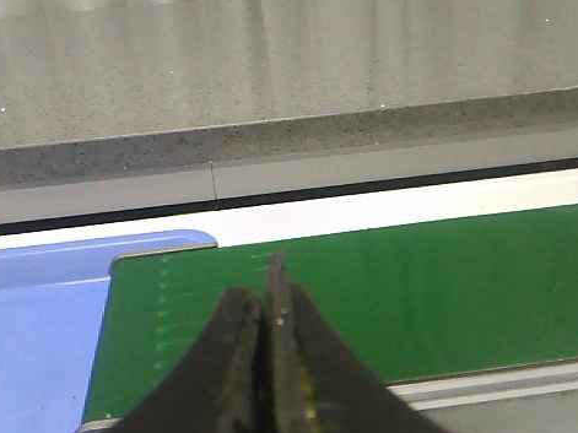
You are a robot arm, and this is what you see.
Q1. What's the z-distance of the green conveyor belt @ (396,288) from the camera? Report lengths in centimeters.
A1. ~38.9 cm

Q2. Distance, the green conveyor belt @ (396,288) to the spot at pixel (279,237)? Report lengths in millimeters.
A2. ~188 mm

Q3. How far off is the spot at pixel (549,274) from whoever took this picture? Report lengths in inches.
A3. ~15.5 in

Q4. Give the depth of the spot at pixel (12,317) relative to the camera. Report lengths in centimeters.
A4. ~47.3 cm

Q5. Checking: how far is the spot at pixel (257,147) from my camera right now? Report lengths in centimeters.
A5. ~57.5 cm

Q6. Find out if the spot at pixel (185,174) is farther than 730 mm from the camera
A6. Nope

